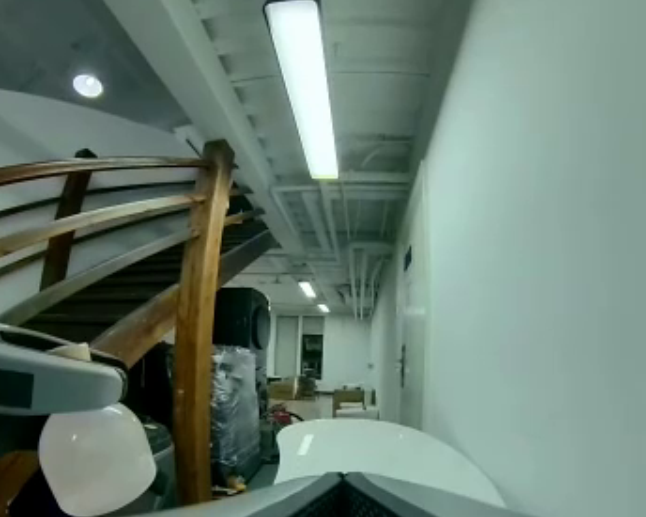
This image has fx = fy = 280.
Give me the direct distance from the point at (x=325, y=318) to the point at (x=305, y=352). Answer in m. Just the number.
0.58

Tell me how far into the scene the point at (x=305, y=352) sits, measured from the camera. Answer in m. Just the number.
3.97

Give the depth of the point at (x=235, y=311) relative to the camera. Answer in m. Just the number.
2.59

How much distance separates the camera from the point at (x=293, y=111)? Answer in m. Just the number.
1.38

Where along the depth axis is the point at (x=305, y=256), counting from the camera? Answer in m. Just the number.
3.35

